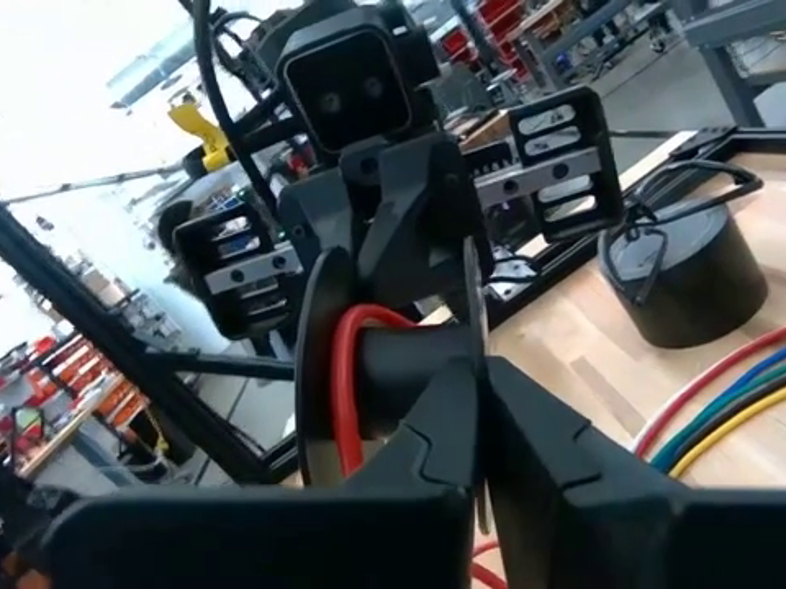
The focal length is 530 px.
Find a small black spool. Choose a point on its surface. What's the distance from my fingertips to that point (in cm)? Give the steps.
Where the fingertips would meet: pixel (478, 381), depth ≈ 10.9 cm
Small black spool: pixel (703, 296), depth ≈ 38.6 cm
Ahead = object depth - fingertip depth = 38.6 - 10.9 = 27.7 cm
Right of the fingertips ≈ 19.1 cm
Down from the fingertips ≈ -1.4 cm
Total distance = √(ahead² + right² + down²) = √(27.7² + 19.1² + (-1.4)²) = 33.7 cm
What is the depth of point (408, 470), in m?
0.06
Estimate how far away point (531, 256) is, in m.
0.72
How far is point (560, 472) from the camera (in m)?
0.06
